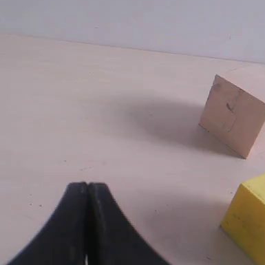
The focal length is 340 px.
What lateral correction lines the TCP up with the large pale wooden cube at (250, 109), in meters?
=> 0.185 meters to the right.
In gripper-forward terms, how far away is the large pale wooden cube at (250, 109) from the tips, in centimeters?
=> ~26.9 centimeters.
